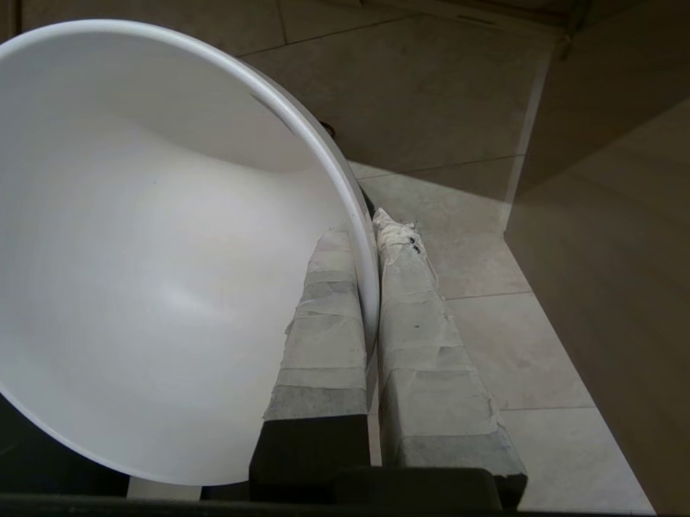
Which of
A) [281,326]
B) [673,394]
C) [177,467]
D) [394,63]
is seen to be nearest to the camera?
[177,467]

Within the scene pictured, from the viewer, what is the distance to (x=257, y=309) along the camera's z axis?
17.1cm

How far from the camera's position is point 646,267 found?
45.2 cm

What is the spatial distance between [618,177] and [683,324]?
0.232 metres

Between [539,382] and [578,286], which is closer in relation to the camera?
[578,286]

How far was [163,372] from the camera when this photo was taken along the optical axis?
0.160 metres

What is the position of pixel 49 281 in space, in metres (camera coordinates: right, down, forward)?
(-0.094, 0.007, 0.142)

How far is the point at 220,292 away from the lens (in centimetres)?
17.2

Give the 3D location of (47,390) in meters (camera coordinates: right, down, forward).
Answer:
(-0.090, 0.040, 0.135)

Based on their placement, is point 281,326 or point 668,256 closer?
point 281,326

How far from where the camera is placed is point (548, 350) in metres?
1.220

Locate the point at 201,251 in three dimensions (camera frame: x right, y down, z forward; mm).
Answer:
(-53, -2, 168)

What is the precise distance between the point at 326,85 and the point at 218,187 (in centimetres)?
103.9

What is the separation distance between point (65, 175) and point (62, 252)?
2.5 centimetres

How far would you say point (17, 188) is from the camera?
126 millimetres

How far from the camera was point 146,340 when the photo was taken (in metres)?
0.162

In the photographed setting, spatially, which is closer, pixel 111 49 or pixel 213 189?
pixel 111 49

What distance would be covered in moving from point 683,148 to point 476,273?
0.776 meters

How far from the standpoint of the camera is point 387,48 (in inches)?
42.32

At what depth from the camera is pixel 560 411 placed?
126.9 centimetres

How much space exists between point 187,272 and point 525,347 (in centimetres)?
120.6

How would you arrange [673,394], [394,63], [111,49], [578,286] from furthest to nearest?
[394,63] > [578,286] > [673,394] > [111,49]

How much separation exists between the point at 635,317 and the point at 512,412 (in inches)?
36.63
